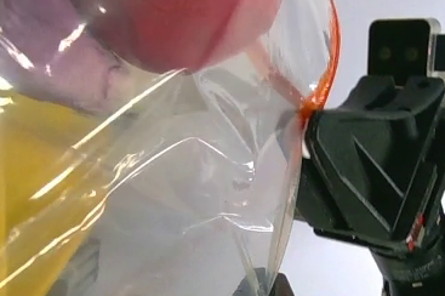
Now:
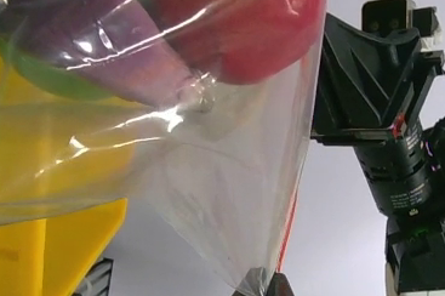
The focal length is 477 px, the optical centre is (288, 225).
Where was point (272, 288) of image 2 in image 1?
on the gripper
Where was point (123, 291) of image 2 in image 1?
[111, 272]
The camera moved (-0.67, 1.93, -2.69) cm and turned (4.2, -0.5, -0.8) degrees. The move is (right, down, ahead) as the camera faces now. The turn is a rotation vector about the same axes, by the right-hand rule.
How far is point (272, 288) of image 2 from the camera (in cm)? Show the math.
Same point in image 1: it moves with the camera, so can't triangulate
Depth ≈ 12.4 cm
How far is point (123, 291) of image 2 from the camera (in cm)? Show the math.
Same point in image 1: (111, 272)
Lens distortion: small
With the camera's turn undone = (111, 272) rotated by (-4.2, 0.5, 0.8) degrees = (113, 305)
Parallax in y = 305 - 291 = 14 px
Pixels from centre = 305 - 225 = 80 px
Depth = (focal length × move down - pixels from centre × move ahead) / parallax = (477 × 1.93 - 80 × (-2.69)) / 14 = (920.61 - (-215.2)) / 14 = 1135.81 / 14 = 81.1 cm
